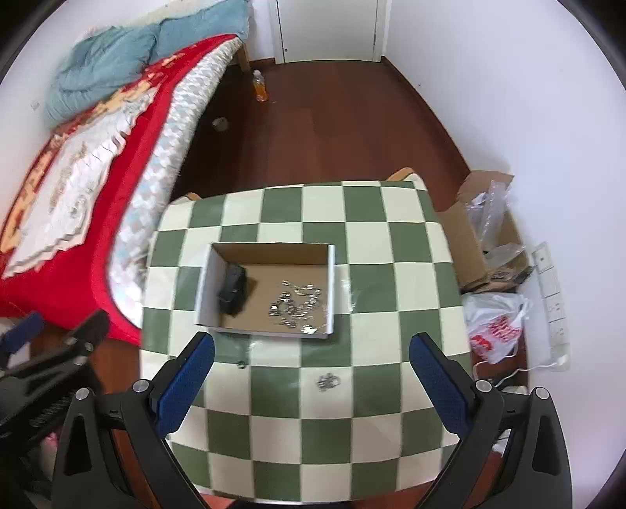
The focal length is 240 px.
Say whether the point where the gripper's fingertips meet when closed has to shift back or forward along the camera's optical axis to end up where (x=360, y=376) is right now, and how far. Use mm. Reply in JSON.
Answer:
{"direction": "forward", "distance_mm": 196}

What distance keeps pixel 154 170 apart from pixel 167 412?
63.5cm

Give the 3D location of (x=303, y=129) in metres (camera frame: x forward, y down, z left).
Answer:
(1.156, -0.734, 0.040)

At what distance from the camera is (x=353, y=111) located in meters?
1.220

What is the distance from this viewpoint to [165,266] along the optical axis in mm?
400

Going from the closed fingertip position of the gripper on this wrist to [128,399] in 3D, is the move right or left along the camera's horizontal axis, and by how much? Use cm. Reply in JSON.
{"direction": "left", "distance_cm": 6.3}

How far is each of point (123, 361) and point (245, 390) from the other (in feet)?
2.784

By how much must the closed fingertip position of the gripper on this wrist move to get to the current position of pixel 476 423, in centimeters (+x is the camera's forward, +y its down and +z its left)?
(-8.2, 0.9, -4.7)

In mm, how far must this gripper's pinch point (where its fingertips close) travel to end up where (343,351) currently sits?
233

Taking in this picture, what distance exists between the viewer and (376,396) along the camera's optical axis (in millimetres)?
312

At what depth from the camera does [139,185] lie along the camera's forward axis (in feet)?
1.516

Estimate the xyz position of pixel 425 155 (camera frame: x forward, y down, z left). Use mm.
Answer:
(1078, -585, -604)

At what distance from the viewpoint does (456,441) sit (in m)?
0.267

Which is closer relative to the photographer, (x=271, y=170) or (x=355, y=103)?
(x=271, y=170)

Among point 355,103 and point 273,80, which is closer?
point 355,103

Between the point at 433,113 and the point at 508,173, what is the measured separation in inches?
28.28

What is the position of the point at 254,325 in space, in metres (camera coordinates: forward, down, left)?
(0.357, 0.091, 0.088)

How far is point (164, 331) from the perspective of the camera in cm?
35.5

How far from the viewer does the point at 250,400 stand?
1.034ft

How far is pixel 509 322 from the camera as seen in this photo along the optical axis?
20.57 inches

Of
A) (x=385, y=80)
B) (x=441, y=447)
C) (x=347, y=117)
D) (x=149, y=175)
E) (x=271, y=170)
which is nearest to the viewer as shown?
(x=441, y=447)

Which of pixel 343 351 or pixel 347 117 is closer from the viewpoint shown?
pixel 343 351

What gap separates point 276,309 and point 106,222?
0.438 meters

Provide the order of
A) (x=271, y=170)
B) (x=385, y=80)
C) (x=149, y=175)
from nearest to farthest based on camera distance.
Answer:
(x=149, y=175)
(x=271, y=170)
(x=385, y=80)

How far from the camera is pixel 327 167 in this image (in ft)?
3.422

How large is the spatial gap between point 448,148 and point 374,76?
95.1cm

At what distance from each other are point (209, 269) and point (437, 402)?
0.330 metres
